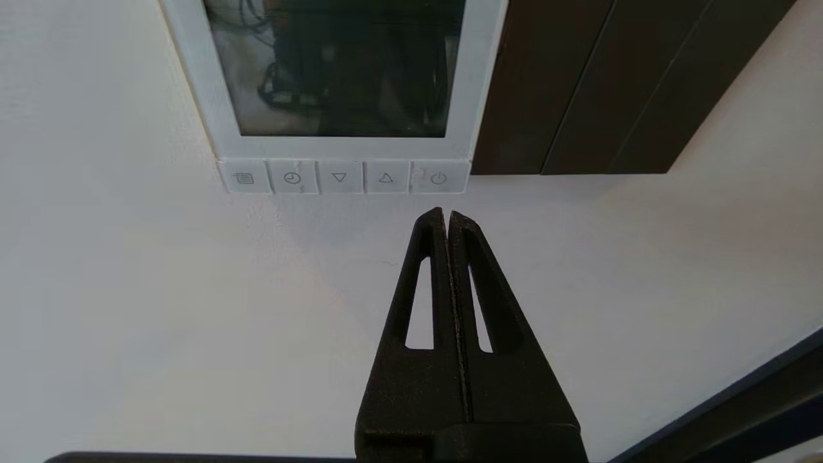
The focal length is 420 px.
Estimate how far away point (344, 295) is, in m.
0.214
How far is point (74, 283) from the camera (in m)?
0.184
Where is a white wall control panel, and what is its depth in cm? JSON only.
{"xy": [476, 77], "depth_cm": 11.8}
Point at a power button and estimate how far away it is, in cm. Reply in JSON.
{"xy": [439, 177], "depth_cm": 14.6}
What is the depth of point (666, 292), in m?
0.251
